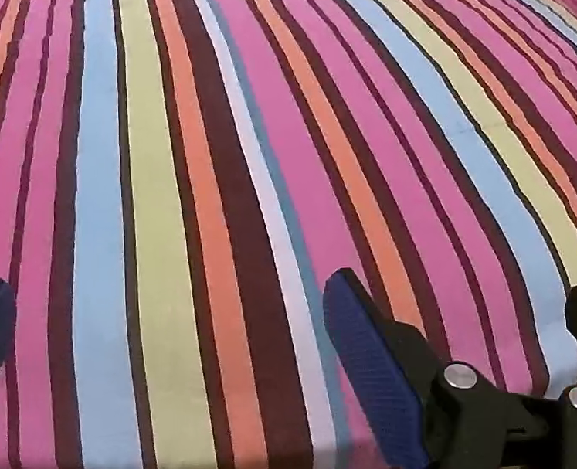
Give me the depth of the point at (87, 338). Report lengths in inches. I'd say 9.4 inches.
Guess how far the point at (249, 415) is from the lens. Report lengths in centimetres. Its depth is about 23.5 centimetres.
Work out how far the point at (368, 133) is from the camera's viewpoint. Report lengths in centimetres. About 34.5 centimetres from the camera.
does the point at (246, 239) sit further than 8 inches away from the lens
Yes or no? yes
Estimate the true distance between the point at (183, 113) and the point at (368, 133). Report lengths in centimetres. It comes to 14.0 centimetres.
